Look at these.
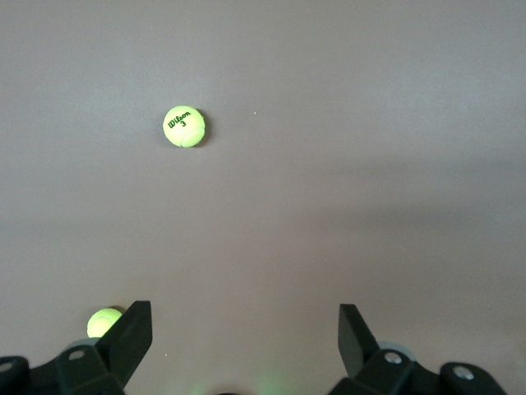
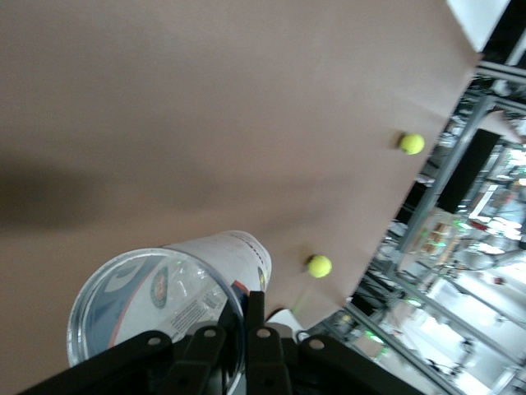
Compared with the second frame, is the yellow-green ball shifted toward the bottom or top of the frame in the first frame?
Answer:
top
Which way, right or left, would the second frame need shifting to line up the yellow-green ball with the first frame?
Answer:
left
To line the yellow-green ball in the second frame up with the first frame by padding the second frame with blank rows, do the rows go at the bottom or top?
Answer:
bottom
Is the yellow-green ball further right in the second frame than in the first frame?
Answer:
yes
